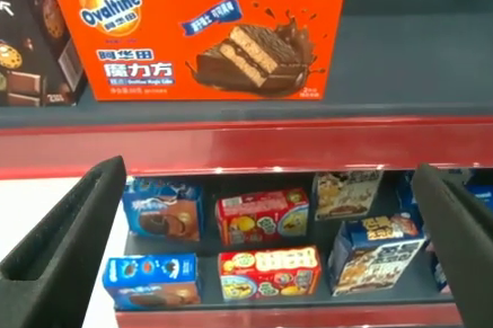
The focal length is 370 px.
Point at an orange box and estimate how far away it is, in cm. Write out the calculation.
Pixel: (195, 43)
Endpoints: (76, 43), (333, 43)
Span in pixels = 333 - 76 = 257 px
Real span: about 11.9 cm
Depth = focal length * real span / span in pixels = 370 * 11.9 / 257 = 17.1 cm
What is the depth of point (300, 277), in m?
0.41
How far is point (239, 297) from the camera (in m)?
0.44
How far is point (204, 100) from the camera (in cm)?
19.6
